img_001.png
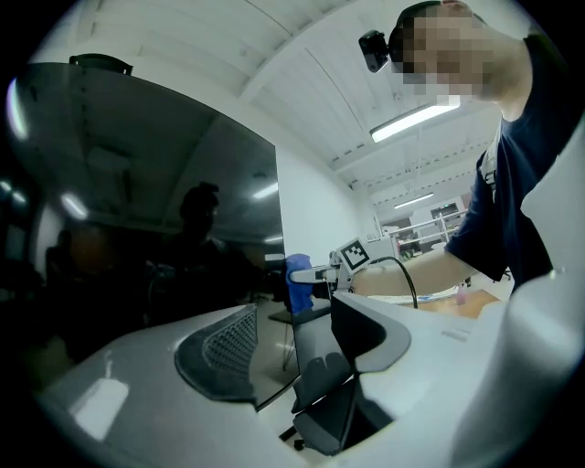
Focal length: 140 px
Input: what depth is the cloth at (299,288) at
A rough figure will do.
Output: 0.31 meters
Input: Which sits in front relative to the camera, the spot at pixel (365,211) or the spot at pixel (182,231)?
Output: the spot at pixel (182,231)
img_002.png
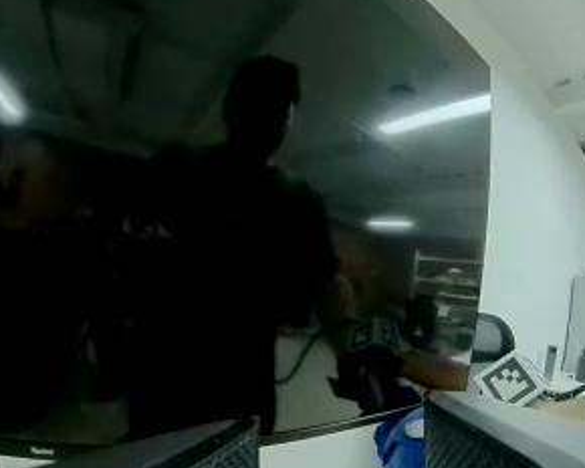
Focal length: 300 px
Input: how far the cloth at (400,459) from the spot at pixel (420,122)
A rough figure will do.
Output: 0.49 meters
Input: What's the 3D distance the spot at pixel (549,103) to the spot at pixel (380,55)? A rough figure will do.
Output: 2.35 meters
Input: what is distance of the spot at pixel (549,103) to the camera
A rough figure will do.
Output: 1.73 meters
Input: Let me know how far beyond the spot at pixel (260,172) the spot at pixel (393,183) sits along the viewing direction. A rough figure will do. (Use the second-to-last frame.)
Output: 2.38 meters
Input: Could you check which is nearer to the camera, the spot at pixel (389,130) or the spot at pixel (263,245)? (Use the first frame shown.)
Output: the spot at pixel (263,245)
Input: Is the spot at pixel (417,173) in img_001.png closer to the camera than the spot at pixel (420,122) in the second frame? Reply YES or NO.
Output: NO
